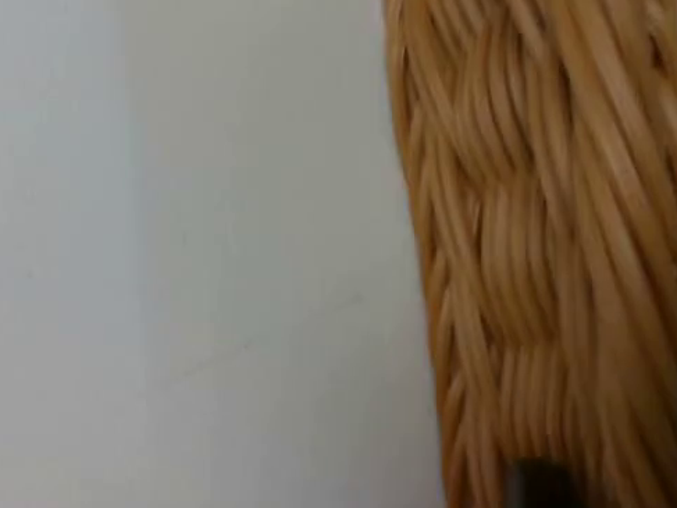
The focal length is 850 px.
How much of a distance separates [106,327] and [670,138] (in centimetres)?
8.2

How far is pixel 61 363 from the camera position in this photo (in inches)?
4.65

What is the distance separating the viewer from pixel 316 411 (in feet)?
0.456

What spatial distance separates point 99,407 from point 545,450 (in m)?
0.066

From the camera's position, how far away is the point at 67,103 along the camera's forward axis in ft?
0.408

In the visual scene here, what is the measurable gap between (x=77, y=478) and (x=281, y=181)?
0.182 feet

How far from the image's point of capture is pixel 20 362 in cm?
11.5

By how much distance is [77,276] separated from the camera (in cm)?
12.1

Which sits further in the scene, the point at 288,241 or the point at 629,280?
the point at 288,241

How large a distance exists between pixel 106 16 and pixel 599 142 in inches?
2.93

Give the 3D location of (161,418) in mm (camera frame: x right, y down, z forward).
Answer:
(-25, 24, 125)

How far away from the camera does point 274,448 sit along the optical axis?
0.134 metres

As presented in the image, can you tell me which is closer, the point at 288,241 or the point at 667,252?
the point at 667,252

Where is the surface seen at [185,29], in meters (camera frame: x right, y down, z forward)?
(-0.024, -0.035, 0.137)

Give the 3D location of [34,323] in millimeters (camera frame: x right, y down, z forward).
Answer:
(-41, 9, 117)

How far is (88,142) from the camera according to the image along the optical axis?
125mm

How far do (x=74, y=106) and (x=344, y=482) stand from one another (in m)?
0.072

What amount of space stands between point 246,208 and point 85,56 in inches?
1.28

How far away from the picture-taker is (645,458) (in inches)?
4.20

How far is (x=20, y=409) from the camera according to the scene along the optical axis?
114mm
